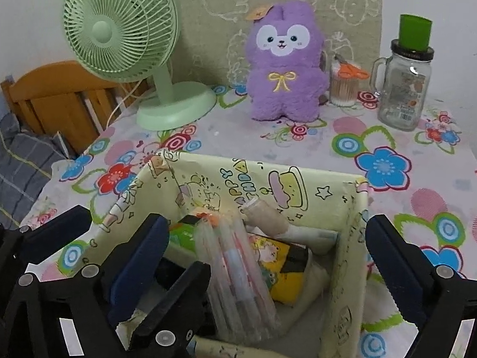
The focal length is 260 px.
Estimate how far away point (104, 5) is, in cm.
26.6
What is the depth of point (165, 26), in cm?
31.9
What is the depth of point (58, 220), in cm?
10.9
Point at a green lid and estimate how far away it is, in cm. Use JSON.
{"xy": [414, 27], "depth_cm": 29.9}
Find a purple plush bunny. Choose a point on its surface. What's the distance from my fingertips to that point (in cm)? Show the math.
Where the fingertips would meet: pixel (268, 217), depth: about 12.9 cm
Purple plush bunny: pixel (288, 82), depth: about 40.0 cm
Ahead = object depth - fingertip depth = 40.0 - 12.9 = 27.1 cm
Right of the fingertips: about 3.4 cm
Down from the fingertips: about -13.7 cm
Straight-line distance = sqrt(ahead^2 + right^2 + down^2) = sqrt(27.1^2 + 3.4^2 + (-13.7)^2) = 30.6 cm
